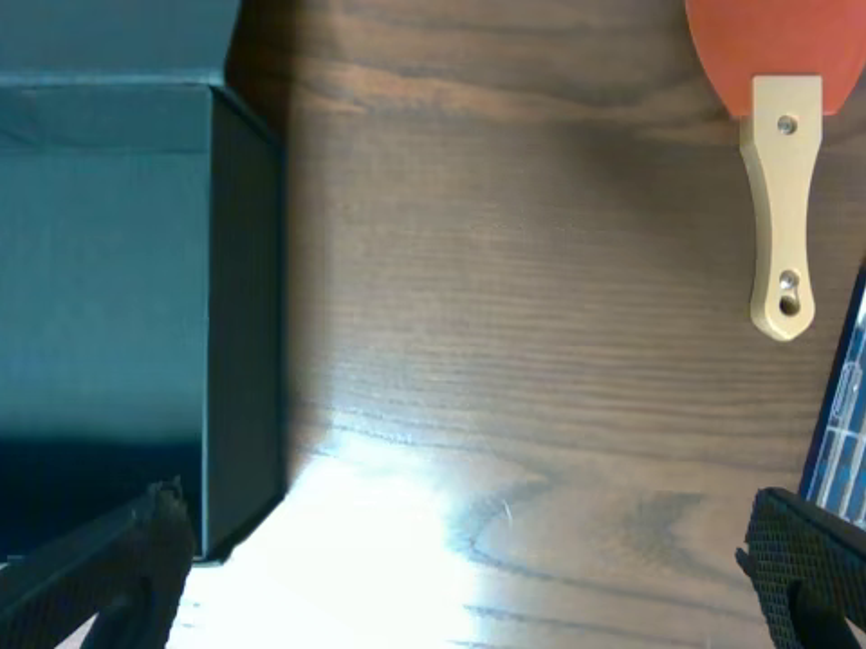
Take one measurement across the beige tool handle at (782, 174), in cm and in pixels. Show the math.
True span ≈ 12.7 cm
Edge pixels: (782, 76), (782, 339)
Apparent span = 339 - 76 = 263 px
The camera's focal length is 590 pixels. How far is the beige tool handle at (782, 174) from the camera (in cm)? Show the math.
Depth = focal length · true span / apparent span = 590 · 12.7 / 263 = 28.5 cm
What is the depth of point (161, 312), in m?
0.294
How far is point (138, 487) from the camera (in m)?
0.293
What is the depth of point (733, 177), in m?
0.297
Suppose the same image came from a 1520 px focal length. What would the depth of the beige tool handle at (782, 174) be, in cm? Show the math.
Depth = focal length · true span / apparent span = 1520 · 12.7 / 263 = 73.4 cm
